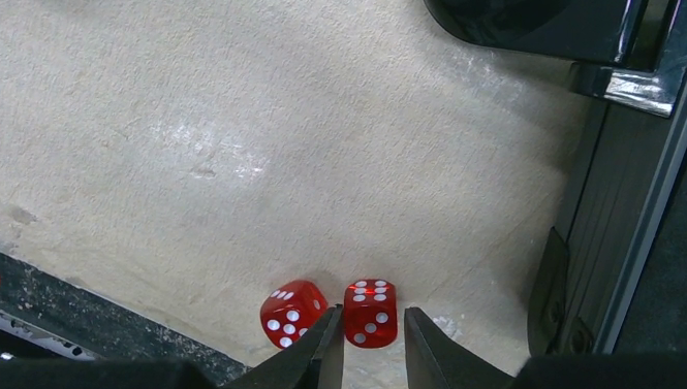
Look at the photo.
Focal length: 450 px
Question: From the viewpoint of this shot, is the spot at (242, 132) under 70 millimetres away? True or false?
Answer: false

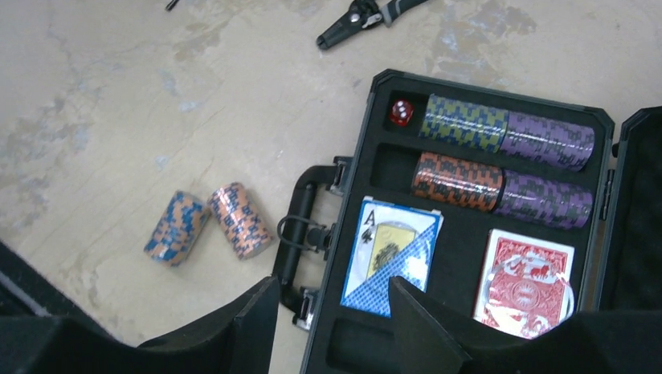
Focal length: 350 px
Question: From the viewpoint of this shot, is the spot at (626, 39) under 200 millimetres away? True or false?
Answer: false

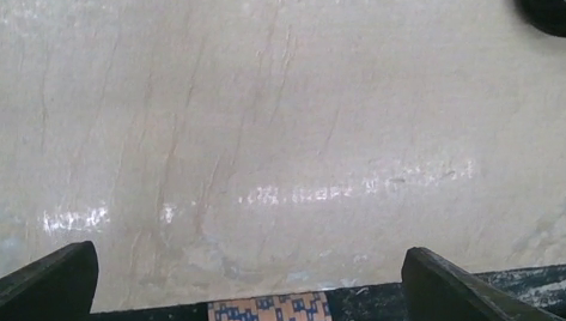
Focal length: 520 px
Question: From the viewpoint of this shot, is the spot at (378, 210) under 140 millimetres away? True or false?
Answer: false

